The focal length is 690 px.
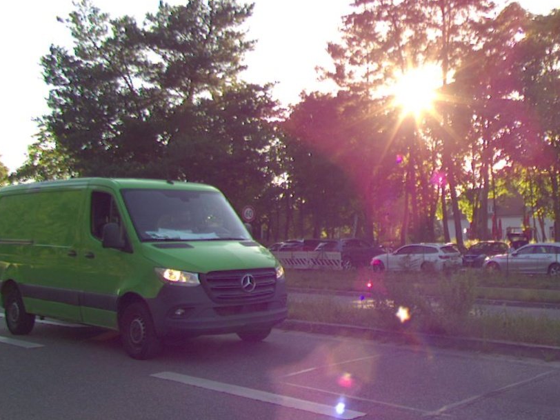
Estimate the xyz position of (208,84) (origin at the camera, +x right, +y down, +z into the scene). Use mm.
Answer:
(-3337, -5866, 34124)

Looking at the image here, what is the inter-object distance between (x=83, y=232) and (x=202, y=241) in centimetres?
162

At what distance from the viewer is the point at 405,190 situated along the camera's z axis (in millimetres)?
50680

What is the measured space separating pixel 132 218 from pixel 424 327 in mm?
4934

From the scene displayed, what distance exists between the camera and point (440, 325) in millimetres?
8757

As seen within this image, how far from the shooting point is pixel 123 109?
34.2 metres

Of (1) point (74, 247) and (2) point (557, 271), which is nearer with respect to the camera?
(1) point (74, 247)

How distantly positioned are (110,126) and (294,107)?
26.6 meters

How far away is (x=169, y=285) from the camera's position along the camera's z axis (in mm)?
8909

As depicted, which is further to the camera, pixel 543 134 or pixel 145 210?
pixel 543 134

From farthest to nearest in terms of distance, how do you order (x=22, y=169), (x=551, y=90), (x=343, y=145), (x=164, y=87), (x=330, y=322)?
(x=343, y=145) → (x=22, y=169) → (x=551, y=90) → (x=164, y=87) → (x=330, y=322)

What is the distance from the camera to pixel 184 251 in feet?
30.7

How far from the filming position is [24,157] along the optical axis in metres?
48.3

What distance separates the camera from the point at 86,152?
3349cm

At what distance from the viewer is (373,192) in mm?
53567

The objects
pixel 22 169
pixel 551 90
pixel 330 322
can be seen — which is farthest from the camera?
pixel 22 169

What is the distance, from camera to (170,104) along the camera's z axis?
34484 mm

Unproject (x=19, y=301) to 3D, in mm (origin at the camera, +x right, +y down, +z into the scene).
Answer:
(-3940, 1366, 11192)

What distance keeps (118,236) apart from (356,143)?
143ft

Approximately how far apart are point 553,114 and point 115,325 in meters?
36.1

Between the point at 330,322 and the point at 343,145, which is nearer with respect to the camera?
the point at 330,322

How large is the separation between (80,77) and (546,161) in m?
23.8

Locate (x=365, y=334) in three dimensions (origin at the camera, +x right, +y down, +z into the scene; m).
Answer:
(1.22, 1.72, 9.63)
